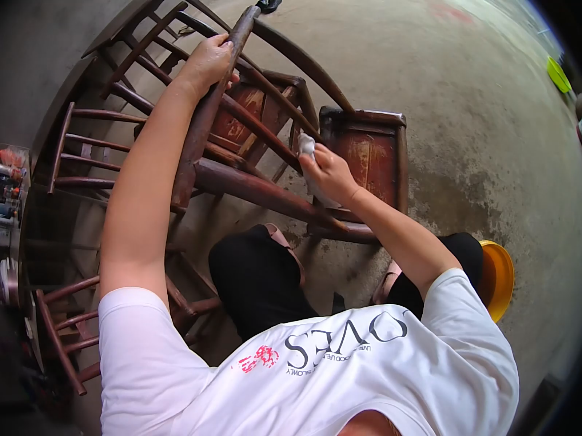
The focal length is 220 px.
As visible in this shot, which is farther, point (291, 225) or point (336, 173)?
point (291, 225)

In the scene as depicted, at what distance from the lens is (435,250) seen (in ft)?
0.911

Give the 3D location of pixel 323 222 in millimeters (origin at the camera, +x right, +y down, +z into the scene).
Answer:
(64, 9, 439)

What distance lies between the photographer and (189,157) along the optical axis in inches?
9.19

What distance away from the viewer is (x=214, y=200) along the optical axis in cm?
94.0

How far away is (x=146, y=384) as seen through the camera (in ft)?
0.363

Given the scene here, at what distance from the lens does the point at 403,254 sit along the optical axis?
319 mm

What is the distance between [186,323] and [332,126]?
2.374 ft

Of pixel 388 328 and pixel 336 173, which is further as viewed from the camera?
pixel 336 173

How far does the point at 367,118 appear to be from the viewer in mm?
540

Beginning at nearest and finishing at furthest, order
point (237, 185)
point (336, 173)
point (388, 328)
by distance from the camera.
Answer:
point (388, 328) < point (237, 185) < point (336, 173)

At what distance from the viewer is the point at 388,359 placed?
183 millimetres

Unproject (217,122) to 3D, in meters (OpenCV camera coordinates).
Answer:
(-0.238, -0.322, 0.672)

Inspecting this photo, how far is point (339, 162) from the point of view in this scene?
0.379 metres

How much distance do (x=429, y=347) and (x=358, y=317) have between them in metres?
0.113

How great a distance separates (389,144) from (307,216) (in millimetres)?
349

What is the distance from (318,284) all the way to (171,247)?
684 millimetres

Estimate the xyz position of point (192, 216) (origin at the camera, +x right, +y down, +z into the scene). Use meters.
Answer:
(-0.455, -0.009, 0.969)

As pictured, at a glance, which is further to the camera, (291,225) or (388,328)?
(291,225)

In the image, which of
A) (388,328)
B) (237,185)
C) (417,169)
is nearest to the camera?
(388,328)

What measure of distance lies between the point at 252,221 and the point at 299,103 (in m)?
0.492

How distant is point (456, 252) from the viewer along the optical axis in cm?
38.1

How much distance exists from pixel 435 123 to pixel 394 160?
21.10 inches
